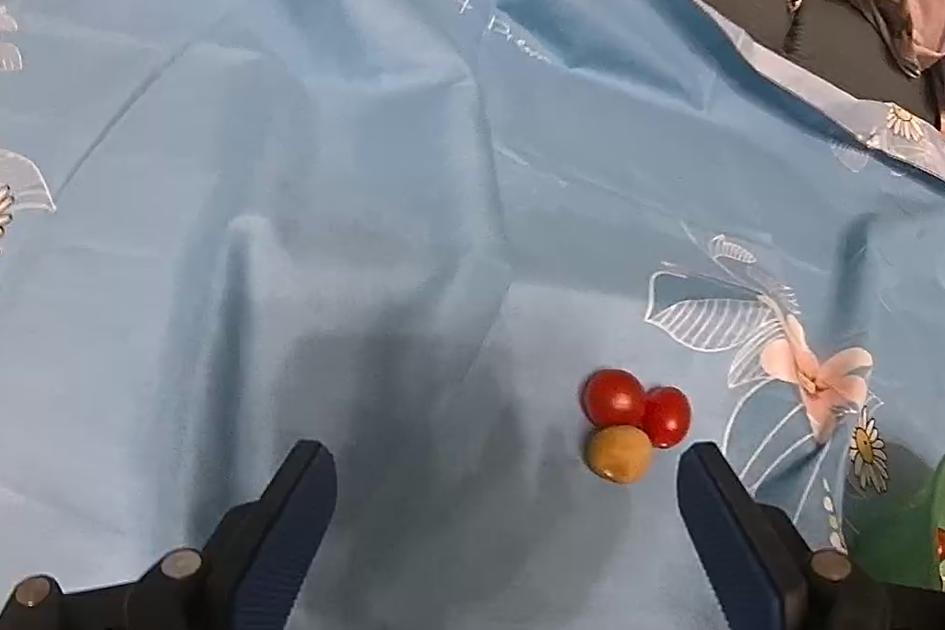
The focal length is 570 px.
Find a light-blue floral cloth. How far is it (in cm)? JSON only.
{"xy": [328, 219], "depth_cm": 23.5}
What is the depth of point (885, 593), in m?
0.06
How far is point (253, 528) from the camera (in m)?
0.08
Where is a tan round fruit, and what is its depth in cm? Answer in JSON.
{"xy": [616, 454], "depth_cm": 23.1}
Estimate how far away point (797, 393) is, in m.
0.28
